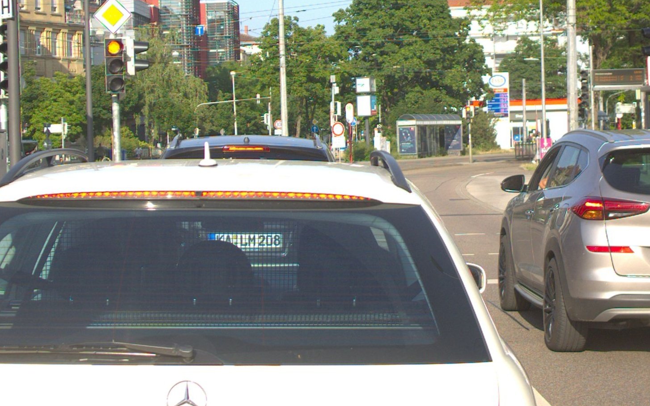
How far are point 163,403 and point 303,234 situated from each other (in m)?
0.60

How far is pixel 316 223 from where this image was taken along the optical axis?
12.1 ft

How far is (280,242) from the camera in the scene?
3.67m

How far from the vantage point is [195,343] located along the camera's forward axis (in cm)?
337

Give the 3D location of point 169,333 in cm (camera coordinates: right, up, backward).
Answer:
(-37, -31, -365)

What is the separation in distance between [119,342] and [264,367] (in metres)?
0.42

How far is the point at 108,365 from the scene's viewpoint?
3.36 metres

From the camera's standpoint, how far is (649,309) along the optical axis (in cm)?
1047

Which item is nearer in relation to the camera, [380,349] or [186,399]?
[186,399]

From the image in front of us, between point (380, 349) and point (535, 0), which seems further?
point (535, 0)

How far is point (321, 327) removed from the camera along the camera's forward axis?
12.9ft

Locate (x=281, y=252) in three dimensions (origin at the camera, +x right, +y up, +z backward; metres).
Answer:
(-0.10, -0.12, -3.55)

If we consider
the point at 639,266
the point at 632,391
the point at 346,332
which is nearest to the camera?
the point at 346,332

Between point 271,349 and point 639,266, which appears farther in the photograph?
point 639,266

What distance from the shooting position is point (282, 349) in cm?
352

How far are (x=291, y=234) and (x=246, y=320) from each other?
9.6 inches

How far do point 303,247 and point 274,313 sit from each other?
0.36 m

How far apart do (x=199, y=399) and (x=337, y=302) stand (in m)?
0.37

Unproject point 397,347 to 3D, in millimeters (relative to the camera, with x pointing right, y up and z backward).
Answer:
(161, -318, -3398)

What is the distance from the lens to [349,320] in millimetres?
3832

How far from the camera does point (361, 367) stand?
3.38 m

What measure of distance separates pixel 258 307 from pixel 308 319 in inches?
4.7

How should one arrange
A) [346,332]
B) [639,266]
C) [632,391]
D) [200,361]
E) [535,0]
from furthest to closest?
[535,0] > [639,266] > [632,391] > [346,332] > [200,361]
